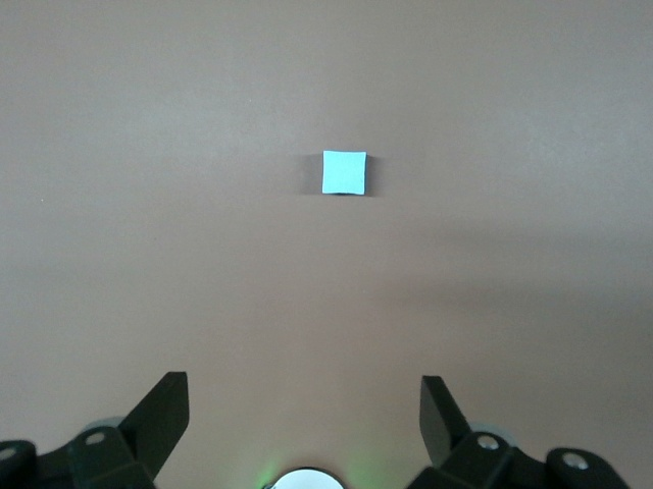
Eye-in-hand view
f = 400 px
What's the spacing between the jaw tips and the small sky-blue matte cube in cm? Answer in JSON. Answer: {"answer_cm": 42.9}
